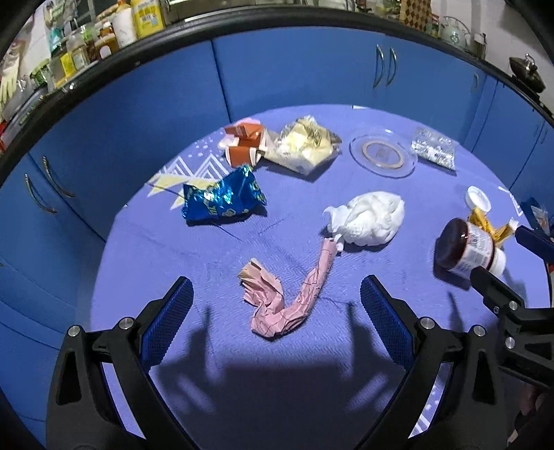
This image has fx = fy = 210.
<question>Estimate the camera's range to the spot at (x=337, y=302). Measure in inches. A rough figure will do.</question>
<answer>5 inches.</answer>
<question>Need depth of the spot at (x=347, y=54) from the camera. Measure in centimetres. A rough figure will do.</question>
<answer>31 centimetres.</answer>
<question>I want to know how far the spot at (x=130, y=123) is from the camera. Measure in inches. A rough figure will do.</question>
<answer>10 inches.</answer>
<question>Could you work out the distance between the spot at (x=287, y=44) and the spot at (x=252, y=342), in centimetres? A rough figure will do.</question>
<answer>40 centimetres.</answer>
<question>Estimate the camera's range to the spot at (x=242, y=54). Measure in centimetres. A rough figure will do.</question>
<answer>25 centimetres.</answer>
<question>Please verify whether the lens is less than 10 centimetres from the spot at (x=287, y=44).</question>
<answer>No.</answer>
